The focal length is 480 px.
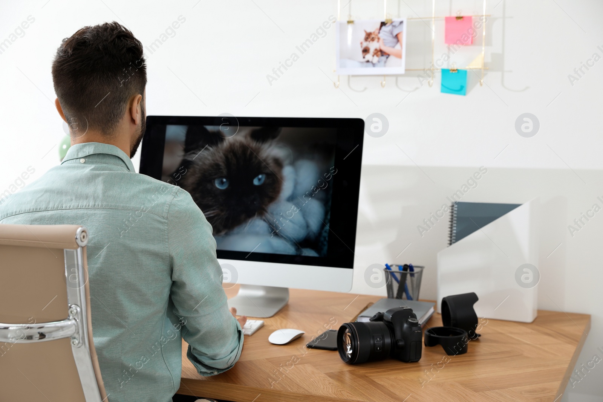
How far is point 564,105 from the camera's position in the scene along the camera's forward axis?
1.37 metres

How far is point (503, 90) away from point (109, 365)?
1268mm

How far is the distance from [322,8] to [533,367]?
121 centimetres

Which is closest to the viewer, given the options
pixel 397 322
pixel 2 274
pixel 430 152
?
pixel 2 274

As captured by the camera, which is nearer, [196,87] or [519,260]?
[519,260]

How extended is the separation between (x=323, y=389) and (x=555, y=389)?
0.42 meters

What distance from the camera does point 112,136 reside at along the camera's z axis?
33.8 inches

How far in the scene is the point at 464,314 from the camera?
3.62ft

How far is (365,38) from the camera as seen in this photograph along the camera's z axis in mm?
1501

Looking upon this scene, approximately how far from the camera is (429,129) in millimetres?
1494

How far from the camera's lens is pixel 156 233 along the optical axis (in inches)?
30.5

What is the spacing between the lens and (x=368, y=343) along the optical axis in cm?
95

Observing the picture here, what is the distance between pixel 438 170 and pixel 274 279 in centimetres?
64

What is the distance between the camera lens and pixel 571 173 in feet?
4.54

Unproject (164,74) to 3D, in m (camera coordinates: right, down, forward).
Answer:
(-0.50, -0.47, 1.75)

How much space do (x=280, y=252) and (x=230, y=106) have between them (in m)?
0.68

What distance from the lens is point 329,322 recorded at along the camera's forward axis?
1234 mm

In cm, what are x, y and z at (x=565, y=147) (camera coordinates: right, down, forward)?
(77, -16, 138)

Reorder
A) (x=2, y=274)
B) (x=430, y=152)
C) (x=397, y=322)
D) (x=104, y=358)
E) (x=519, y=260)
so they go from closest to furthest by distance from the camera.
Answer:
(x=2, y=274) < (x=104, y=358) < (x=397, y=322) < (x=519, y=260) < (x=430, y=152)

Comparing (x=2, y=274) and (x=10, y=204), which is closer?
(x=2, y=274)

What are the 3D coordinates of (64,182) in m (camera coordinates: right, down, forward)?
(-0.39, -0.03, 0.79)

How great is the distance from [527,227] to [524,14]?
0.64 metres

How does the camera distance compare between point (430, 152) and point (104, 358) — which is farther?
point (430, 152)
